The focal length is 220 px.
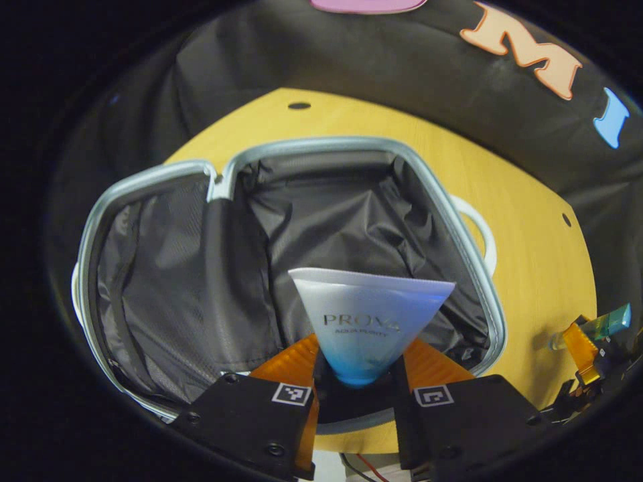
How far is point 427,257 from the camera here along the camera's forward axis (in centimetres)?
21.0

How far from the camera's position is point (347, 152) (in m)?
0.238

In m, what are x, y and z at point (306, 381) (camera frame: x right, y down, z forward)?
(-0.010, 0.068, 0.074)

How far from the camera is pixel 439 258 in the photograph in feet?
0.645

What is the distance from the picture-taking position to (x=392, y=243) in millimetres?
233

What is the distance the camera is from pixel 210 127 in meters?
0.350

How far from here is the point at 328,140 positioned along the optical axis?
0.737 ft

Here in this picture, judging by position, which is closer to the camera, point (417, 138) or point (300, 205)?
point (300, 205)

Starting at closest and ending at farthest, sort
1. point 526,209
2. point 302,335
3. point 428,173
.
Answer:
point 302,335 → point 428,173 → point 526,209

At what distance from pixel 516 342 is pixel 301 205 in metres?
0.363

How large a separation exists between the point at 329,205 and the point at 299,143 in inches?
3.57

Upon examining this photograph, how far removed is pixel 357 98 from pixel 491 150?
1.235 feet

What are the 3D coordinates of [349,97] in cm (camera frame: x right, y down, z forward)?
(4.8, -41.2, 42.4)

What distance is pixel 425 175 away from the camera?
21.7 cm

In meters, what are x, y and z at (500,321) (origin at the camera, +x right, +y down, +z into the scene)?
(0.155, 0.083, 0.127)

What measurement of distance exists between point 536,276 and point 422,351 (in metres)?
0.339

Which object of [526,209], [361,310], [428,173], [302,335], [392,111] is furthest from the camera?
[392,111]

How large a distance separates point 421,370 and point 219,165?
1.195 feet

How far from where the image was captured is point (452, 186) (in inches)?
11.94

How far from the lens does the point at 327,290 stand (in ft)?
0.244

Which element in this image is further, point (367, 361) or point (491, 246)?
point (491, 246)

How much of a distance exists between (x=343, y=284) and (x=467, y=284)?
0.162m

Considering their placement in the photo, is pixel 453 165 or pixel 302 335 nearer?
pixel 302 335
